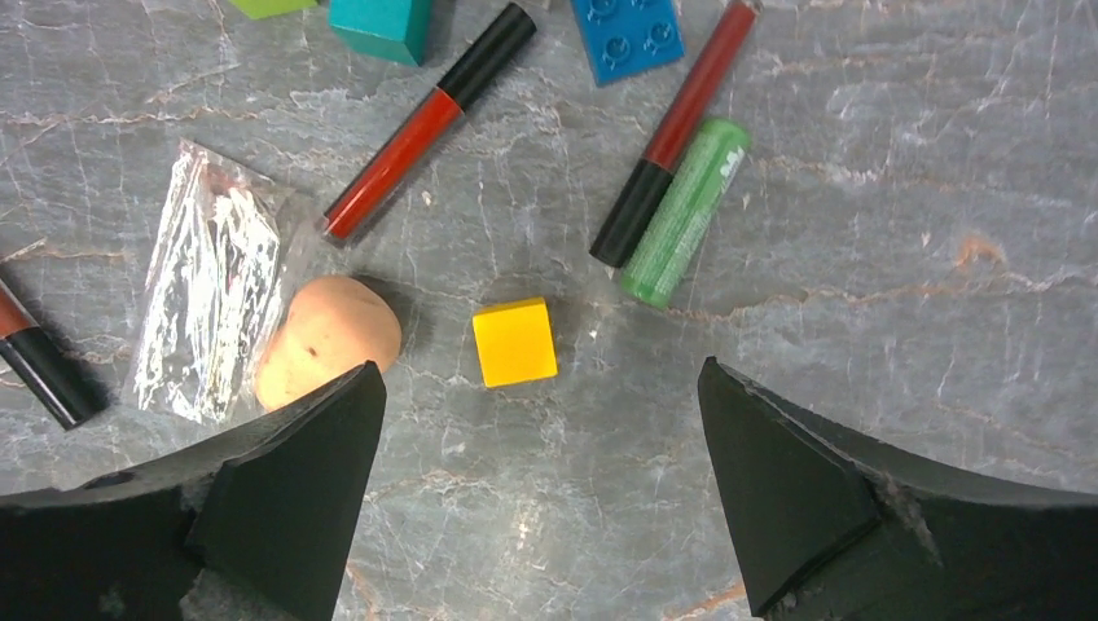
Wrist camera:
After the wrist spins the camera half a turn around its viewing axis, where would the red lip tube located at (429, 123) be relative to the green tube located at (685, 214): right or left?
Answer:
Right
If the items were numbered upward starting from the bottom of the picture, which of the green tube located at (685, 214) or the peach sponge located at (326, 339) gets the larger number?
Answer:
The green tube
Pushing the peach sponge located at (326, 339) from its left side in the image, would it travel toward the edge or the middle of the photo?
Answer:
The middle
